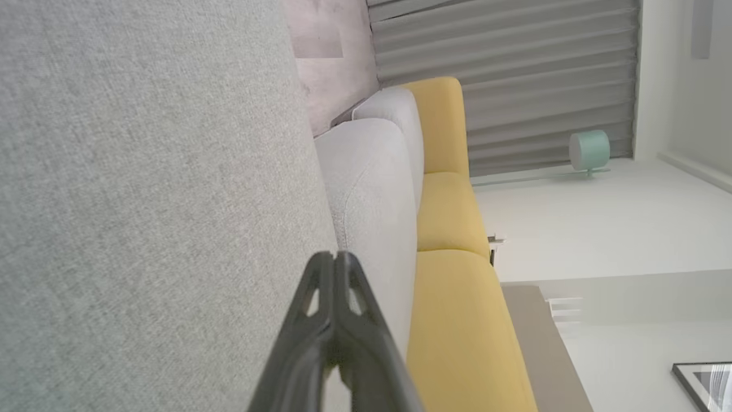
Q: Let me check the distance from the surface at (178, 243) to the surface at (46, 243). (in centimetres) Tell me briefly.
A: Roughly 5.5 cm.
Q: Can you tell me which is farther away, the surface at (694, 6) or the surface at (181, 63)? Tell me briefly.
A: I'd go with the surface at (694, 6).
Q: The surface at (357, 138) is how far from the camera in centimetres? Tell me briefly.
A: The camera is 108.3 cm from the surface at (357, 138).
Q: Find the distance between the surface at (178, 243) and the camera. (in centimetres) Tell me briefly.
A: Roughly 15.6 cm.
